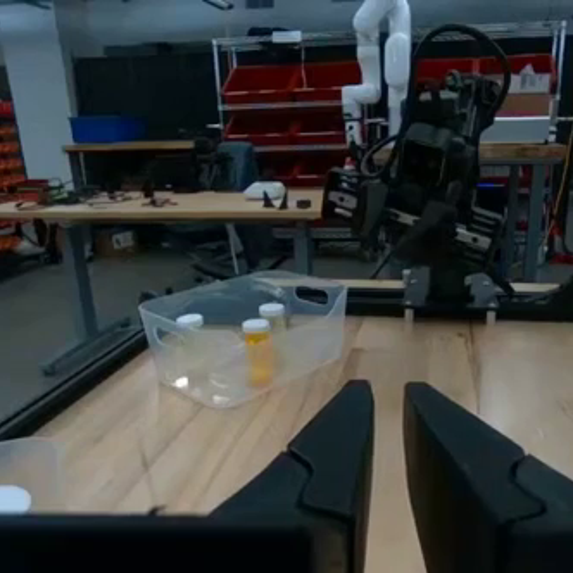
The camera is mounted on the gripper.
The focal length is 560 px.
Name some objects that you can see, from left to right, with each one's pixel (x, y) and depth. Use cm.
blue storage bin: [104, 128], 434.2 cm
cardboard box: [118, 242], 482.1 cm
clear plastic bin: [209, 366], 53.5 cm
red storage bin: [245, 83], 402.2 cm
red storage bin: [261, 130], 386.0 cm
red storage bin: [311, 128], 374.9 cm
red storage bin: [320, 81], 385.6 cm

